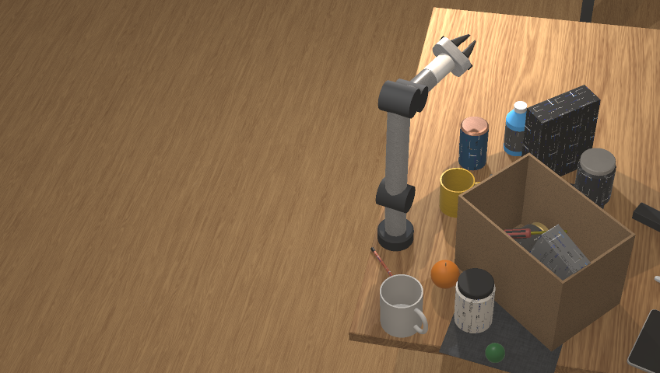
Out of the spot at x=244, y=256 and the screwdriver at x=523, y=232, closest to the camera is the screwdriver at x=523, y=232.
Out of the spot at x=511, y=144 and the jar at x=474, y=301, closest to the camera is the jar at x=474, y=301.
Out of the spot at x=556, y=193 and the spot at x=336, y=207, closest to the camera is the spot at x=556, y=193.
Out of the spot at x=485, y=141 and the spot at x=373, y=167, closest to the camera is the spot at x=485, y=141.
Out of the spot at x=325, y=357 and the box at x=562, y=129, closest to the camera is the box at x=562, y=129.
